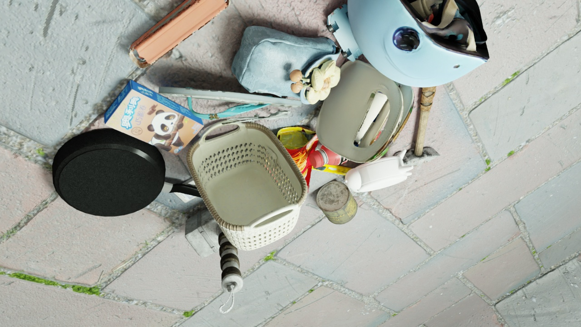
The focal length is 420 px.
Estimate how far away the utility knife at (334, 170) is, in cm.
103.3
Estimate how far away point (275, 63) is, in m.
0.670
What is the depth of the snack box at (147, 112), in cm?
75.8
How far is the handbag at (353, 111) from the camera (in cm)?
80.5
